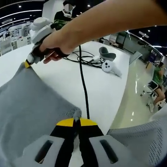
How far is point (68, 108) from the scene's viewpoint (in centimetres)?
13.4

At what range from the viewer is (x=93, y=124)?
8.8 cm

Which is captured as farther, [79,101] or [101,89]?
[101,89]

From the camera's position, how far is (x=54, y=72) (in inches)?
12.99

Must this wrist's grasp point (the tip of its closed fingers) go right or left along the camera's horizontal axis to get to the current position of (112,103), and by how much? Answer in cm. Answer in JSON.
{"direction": "right", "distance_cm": 11.6}

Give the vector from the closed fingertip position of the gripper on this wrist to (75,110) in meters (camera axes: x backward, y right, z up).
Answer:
(-0.009, -0.007, 0.002)

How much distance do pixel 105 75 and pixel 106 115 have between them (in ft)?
0.787

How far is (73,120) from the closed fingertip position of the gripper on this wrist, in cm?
2.8

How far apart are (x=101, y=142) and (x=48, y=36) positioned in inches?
8.39

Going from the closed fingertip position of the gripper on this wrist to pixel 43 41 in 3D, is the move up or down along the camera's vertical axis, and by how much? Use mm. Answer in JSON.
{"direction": "up", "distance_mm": 165}

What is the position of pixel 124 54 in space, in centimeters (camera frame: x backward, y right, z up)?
(-119.6, 80.9, 57.3)

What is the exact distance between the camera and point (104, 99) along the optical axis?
0.875 ft

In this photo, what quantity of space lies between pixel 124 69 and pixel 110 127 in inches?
20.79

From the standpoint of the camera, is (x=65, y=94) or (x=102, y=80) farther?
(x=102, y=80)

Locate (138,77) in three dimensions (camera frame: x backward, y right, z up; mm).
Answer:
(-2416, 2262, 244)

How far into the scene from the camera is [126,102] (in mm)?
1404

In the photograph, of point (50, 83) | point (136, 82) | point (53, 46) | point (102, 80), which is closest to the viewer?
point (53, 46)

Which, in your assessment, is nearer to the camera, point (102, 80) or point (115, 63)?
point (102, 80)

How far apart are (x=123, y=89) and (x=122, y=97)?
6.0 cm

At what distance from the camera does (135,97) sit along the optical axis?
5.117 feet

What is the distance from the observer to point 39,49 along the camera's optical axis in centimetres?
16.7

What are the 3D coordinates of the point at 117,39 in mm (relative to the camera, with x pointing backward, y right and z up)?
(-5018, 2992, 3815)

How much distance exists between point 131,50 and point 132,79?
4532 millimetres

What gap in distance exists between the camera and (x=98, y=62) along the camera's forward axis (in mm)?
489

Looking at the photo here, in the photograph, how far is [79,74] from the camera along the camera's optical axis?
0.355 m

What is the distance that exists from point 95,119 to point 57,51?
23.8 cm

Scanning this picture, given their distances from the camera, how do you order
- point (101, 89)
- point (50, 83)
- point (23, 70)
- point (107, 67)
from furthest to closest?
point (107, 67) → point (101, 89) → point (50, 83) → point (23, 70)
